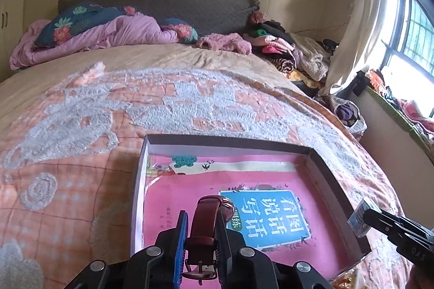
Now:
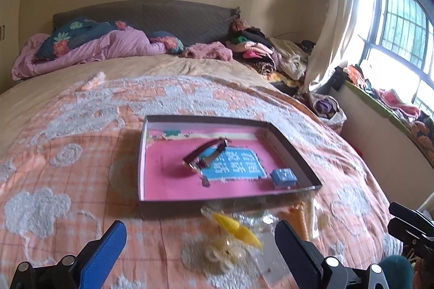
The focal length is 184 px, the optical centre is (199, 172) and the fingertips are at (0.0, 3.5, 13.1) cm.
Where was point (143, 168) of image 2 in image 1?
[140, 228]
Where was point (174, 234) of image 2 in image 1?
out of view
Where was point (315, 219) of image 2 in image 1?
out of view
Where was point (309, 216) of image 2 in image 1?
out of view
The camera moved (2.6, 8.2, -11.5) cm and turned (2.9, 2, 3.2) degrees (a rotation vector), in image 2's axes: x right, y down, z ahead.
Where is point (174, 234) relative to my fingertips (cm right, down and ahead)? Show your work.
Match in image 1: out of view, so can't triangulate
Depth ≈ 22.2 cm
Right of the camera ≈ -3.2 cm
Down from the camera ≈ 7.8 cm
From the fingertips = (right, down, depth) − fingertips = (-3.2, 7.8, 22.2) − (0.0, 3.5, 13.1) = (-3.2, 4.3, 9.1) cm
Between the fingers? no
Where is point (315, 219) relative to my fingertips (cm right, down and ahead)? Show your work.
Match in image 1: out of view, so can't triangulate
Depth ≈ 24.4 cm
Right of the camera ≈ 18.4 cm
Down from the camera ≈ 7.4 cm
From the fingertips = (right, down, depth) − fingertips = (18.4, 7.4, 24.4) − (0.0, 3.5, 13.1) = (18.4, 3.9, 11.3) cm
Between the fingers? no
